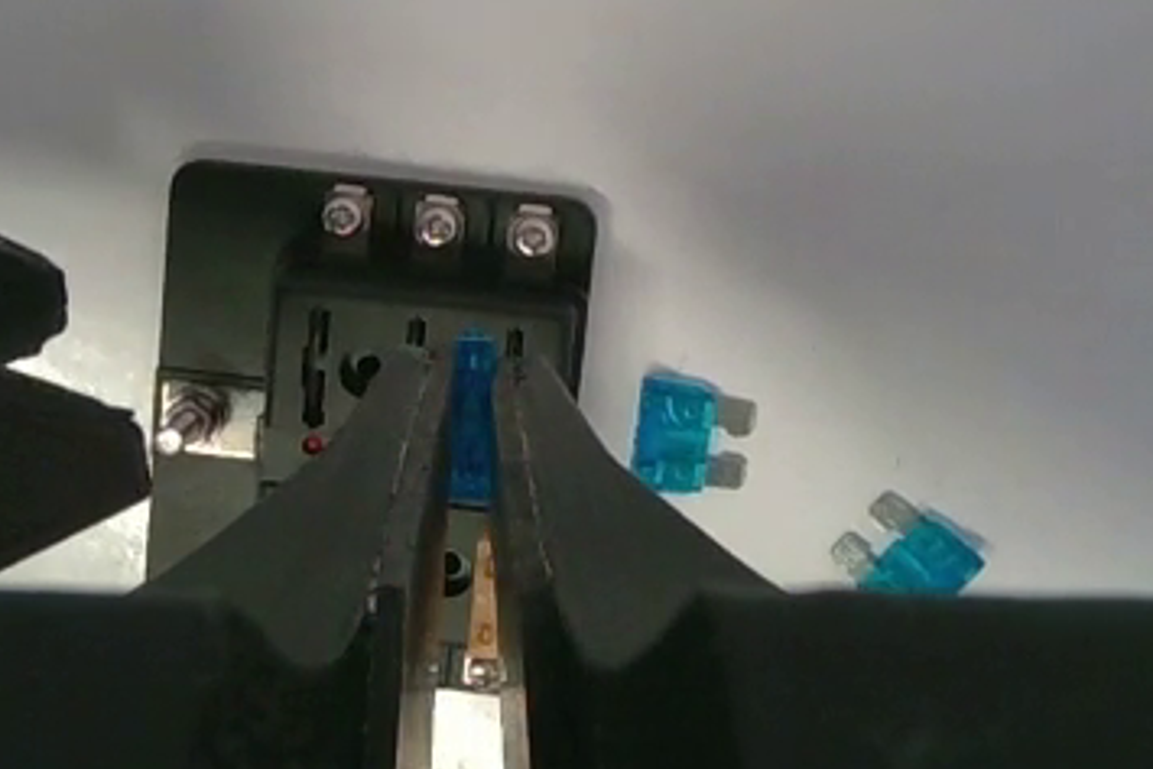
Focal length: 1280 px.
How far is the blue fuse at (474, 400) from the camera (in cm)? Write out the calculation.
Physical span ≈ 2.0 cm
Edge pixels: (471, 504), (476, 333)
Span in the image = sqrt((476 - 471)^2 + (504 - 333)^2) = 171 px
Distance from the camera = focal length * physical span / span in the image = 1280 * 2.0 / 171 = 15.0 cm
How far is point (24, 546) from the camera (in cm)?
14.2
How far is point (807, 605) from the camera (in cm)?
3.5
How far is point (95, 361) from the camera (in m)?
0.21
